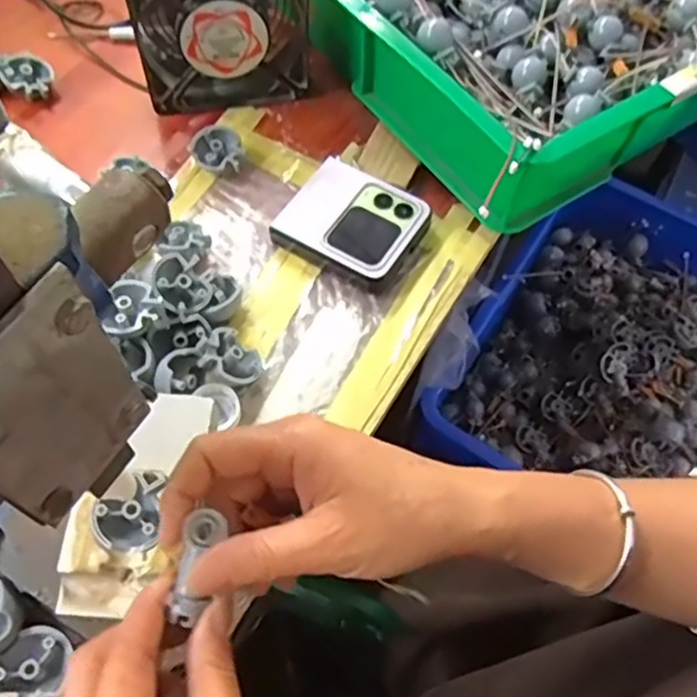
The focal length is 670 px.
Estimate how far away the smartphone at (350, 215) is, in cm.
45.9
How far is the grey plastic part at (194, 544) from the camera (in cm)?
26.7
